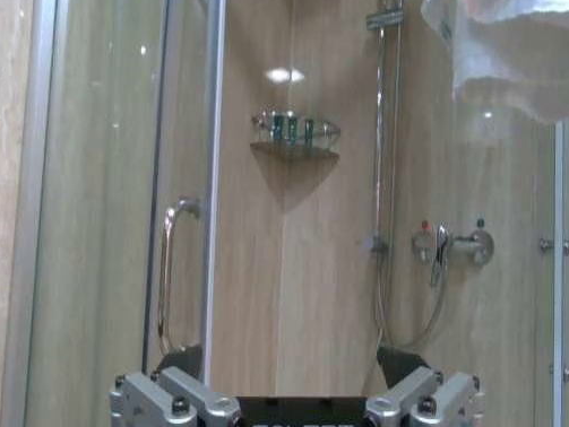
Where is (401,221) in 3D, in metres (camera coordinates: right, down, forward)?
(0.343, 0.020, 1.100)

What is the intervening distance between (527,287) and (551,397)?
43.5 cm

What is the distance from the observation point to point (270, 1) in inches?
51.58

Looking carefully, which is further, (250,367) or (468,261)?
(250,367)

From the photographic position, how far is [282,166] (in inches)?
52.61

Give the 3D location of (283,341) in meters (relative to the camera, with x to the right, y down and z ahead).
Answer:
(-0.006, 0.339, 1.280)

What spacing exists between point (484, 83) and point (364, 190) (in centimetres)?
81.5

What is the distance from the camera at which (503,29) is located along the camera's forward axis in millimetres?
344

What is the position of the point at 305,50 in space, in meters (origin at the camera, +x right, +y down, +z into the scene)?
(0.076, -0.448, 1.368)

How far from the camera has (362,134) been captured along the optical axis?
120.8 centimetres

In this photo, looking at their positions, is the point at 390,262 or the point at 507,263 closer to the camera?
the point at 507,263

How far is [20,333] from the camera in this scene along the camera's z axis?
62.4 cm

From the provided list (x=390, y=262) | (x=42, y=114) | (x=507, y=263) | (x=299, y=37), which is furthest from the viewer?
(x=299, y=37)

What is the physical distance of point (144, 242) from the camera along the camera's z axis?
0.464 metres

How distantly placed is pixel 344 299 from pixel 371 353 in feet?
0.488

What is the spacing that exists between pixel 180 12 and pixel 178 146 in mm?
134

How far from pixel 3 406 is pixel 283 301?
2.778 ft

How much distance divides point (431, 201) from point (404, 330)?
0.937ft

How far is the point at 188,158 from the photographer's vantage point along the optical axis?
46.4 cm

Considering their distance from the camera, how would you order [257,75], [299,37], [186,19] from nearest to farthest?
[186,19]
[257,75]
[299,37]

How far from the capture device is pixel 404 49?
3.720ft

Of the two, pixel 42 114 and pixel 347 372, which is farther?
pixel 347 372

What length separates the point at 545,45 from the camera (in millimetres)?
339
